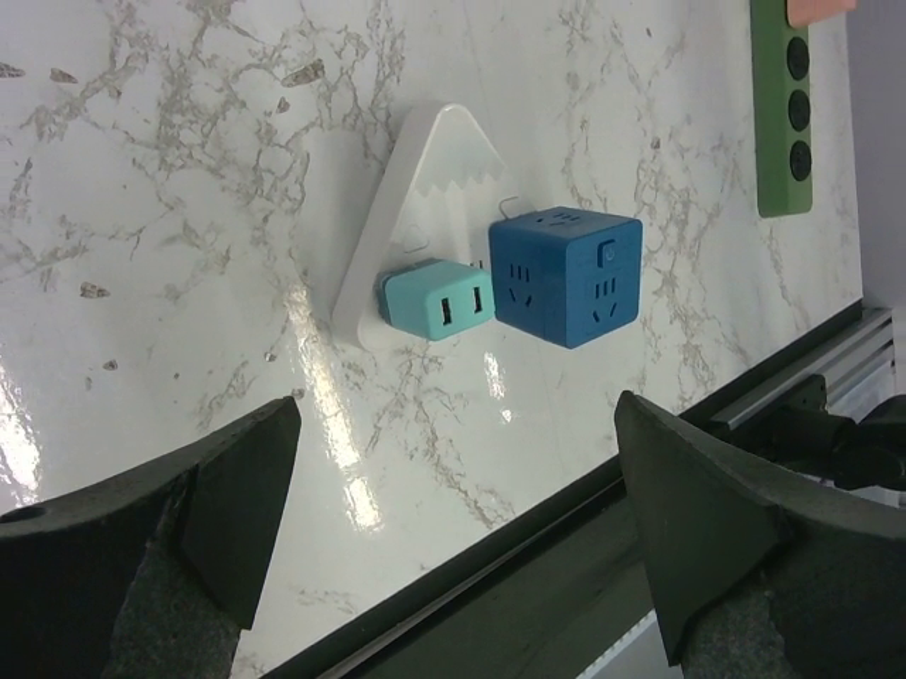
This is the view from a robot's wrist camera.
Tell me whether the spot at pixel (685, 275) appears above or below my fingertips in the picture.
The spot at pixel (685, 275) appears above the fingertips in the picture.

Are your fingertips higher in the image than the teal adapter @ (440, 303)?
No.

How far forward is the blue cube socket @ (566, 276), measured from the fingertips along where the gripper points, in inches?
About 4.6 inches.

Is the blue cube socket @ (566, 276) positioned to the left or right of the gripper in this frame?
Should be right.

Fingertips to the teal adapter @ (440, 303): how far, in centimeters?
I estimate 10.4 centimeters.

